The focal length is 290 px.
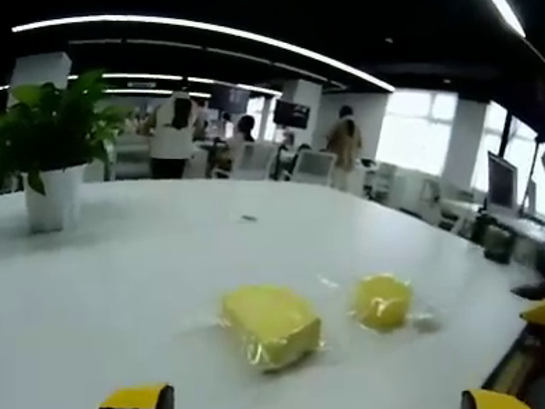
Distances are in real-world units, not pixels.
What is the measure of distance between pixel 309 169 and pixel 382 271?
2.828m

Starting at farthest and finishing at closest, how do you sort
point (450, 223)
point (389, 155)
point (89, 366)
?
point (389, 155) → point (450, 223) → point (89, 366)

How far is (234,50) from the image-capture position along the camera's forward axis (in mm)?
5027

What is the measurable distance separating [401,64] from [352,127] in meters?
1.805

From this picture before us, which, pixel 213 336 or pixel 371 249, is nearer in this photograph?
pixel 213 336

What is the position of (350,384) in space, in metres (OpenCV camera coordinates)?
(0.068, 0.163, 0.224)

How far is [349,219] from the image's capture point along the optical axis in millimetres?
853

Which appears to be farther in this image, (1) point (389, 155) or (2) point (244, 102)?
(1) point (389, 155)

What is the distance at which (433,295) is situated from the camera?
0.418 metres

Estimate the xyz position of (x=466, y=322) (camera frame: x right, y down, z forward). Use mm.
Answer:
(285, 168, 337)

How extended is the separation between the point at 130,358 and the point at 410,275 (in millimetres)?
475

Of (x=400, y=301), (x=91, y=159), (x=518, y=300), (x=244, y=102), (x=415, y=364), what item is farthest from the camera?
(x=244, y=102)

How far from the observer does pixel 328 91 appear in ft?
21.659

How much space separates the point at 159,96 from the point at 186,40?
1849 mm

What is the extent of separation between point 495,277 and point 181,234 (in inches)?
28.26

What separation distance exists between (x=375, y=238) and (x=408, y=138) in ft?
16.905

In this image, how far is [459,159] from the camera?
427.8cm

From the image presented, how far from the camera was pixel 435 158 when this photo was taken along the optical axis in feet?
15.265

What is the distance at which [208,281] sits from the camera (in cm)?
39.0

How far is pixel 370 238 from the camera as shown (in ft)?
2.277

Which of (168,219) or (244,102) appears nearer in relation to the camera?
(168,219)

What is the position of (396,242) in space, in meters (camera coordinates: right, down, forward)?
(0.314, 0.092, 0.695)

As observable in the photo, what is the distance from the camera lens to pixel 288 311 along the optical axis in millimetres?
267
